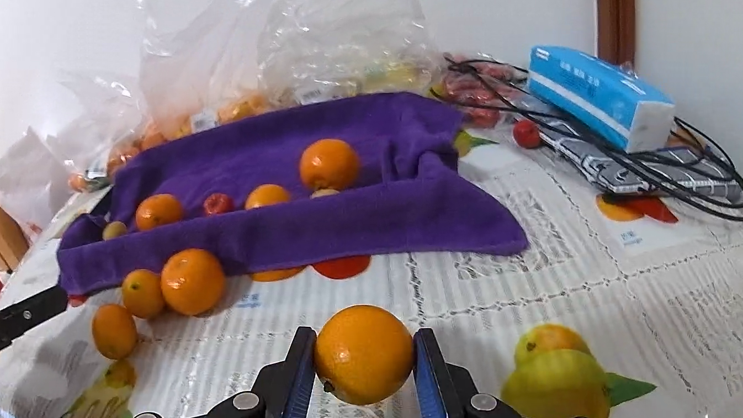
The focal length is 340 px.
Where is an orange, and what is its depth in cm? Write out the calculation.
Pixel: (364, 354)
Edges: (336, 397), (390, 312)
Apparent size = sqrt((390 - 336)^2 + (397 - 312)^2) = 101 px
True size: about 3.3 cm
Depth = focal length * true size / apparent size = 340 * 3.3 / 101 = 11.1 cm
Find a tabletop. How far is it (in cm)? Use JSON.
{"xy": [552, 273], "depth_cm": 17.1}
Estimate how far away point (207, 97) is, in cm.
39.0
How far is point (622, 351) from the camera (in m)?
0.126
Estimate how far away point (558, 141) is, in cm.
25.6
